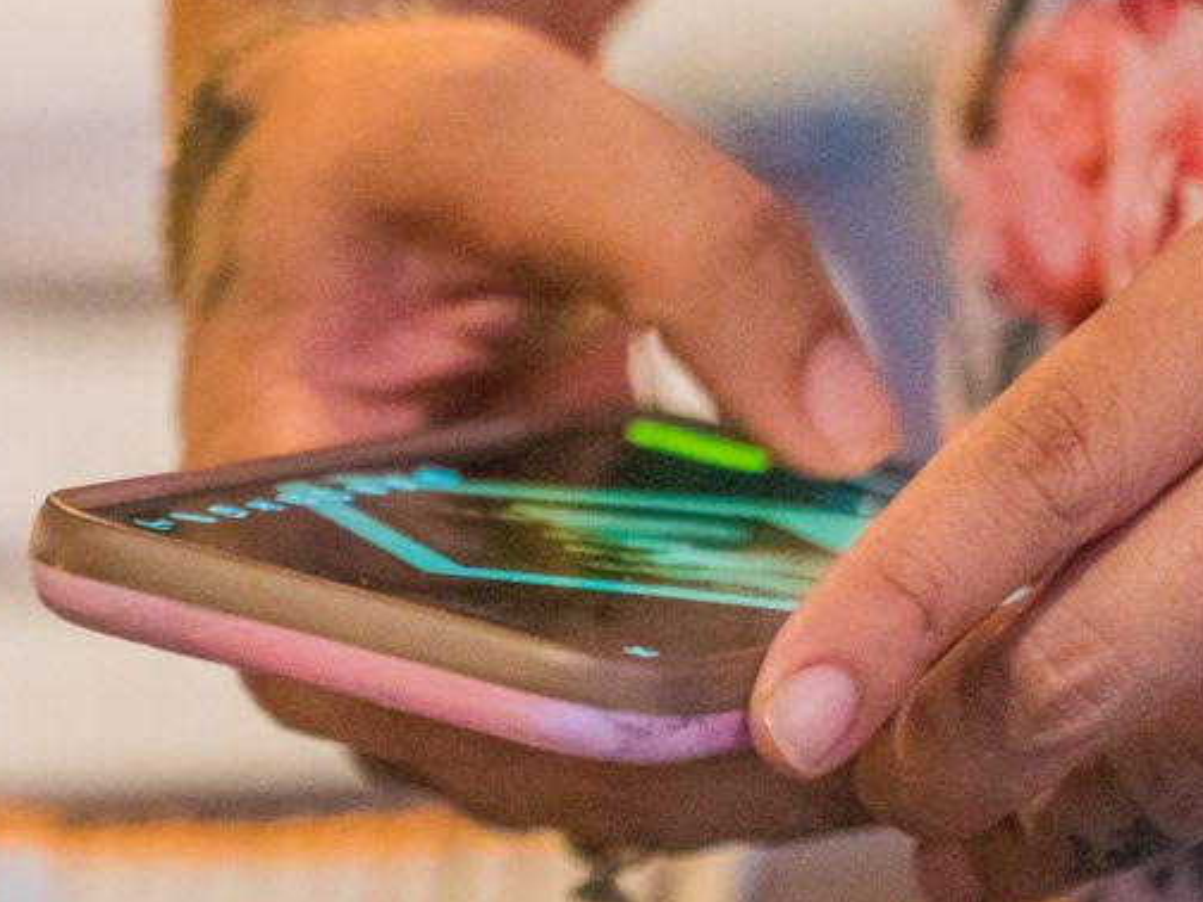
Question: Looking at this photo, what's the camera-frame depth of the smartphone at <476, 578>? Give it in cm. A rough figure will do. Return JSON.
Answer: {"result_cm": 78}

